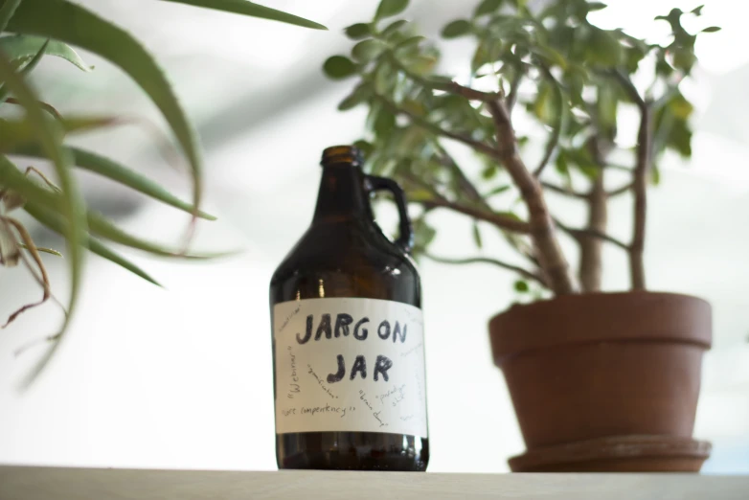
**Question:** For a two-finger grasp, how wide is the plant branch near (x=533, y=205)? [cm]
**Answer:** 1.9 cm

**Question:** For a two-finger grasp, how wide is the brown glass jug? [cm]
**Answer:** 12.3 cm

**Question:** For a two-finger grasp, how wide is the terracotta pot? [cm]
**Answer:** 18.9 cm

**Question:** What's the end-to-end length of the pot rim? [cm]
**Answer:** 21.3 cm

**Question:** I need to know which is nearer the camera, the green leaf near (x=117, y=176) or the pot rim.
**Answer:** The green leaf

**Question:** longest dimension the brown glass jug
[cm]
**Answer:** 26.5 cm

